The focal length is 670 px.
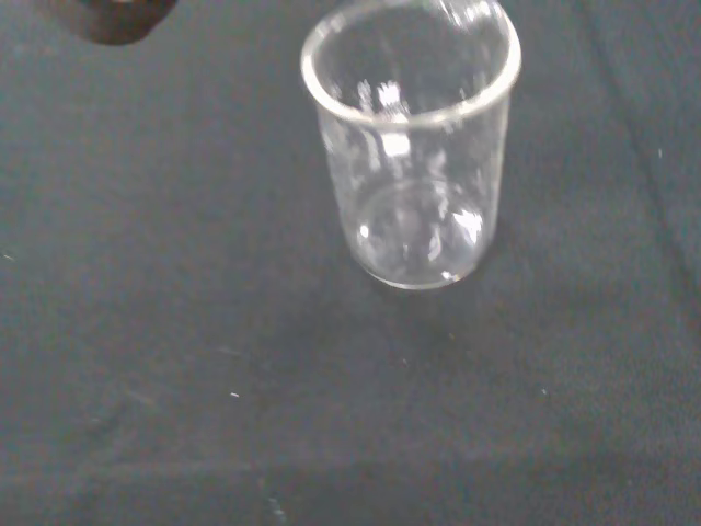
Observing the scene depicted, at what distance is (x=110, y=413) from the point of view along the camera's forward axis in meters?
0.255

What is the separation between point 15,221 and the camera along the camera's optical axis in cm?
31.5

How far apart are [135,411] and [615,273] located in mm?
194

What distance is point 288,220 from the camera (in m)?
0.300

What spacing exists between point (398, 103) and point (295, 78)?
0.114 m

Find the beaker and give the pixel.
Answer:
(411, 143)

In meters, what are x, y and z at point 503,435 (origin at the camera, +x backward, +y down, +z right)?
(-0.235, 0.060, 0.052)

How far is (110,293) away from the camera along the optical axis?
28.7 centimetres

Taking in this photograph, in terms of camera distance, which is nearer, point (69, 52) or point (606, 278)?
point (606, 278)

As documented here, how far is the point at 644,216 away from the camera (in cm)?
28.2

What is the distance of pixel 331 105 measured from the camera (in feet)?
0.670

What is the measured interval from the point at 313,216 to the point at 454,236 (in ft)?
0.247

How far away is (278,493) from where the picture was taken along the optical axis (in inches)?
9.11

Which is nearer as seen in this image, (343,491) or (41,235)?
(343,491)

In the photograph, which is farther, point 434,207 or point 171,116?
point 171,116

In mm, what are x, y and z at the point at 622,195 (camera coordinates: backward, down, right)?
(-289, -29, 115)

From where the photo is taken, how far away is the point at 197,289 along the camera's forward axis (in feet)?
0.930

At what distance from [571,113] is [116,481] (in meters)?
0.252
